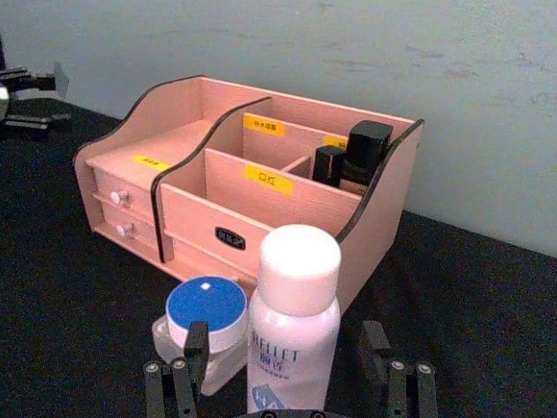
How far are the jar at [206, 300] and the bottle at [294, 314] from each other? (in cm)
11.1
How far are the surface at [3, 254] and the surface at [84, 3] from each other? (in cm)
50.6
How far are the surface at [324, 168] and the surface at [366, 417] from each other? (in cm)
18.6
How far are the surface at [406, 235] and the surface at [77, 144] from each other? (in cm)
53.5
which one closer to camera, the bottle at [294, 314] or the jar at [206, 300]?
bottle
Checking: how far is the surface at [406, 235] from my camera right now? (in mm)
428
